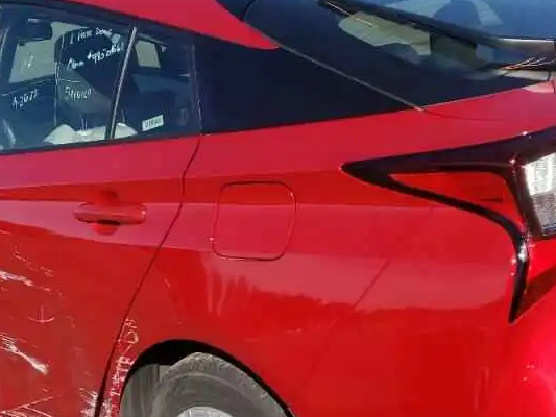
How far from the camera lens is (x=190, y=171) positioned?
2.60 meters

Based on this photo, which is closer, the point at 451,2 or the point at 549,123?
the point at 549,123

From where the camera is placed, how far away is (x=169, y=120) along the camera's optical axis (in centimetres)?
274

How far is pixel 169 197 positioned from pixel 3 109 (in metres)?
0.90

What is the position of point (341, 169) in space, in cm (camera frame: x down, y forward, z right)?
(-8, 229, 14)

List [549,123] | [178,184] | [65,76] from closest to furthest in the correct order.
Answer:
[549,123] → [178,184] → [65,76]

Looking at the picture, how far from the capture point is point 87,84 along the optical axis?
304cm

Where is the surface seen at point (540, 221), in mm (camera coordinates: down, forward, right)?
(26, 2045, 511)

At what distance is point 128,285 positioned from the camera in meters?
2.73

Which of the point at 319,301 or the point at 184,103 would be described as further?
the point at 184,103

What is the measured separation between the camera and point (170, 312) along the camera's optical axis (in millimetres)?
2621

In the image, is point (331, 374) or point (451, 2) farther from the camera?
point (451, 2)

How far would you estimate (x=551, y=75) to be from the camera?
2468 millimetres

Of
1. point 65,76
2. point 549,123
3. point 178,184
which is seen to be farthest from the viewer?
point 65,76

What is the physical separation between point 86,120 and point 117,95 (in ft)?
0.45

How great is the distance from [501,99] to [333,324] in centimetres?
63

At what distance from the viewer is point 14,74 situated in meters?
3.27

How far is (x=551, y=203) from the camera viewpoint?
2061 mm

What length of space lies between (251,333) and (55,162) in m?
0.91

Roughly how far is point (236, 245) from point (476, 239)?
620mm

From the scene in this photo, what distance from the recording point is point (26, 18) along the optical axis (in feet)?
10.7

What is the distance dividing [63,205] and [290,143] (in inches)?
31.7

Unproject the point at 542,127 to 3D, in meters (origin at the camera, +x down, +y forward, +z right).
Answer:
(-0.16, 2.15, 0.54)
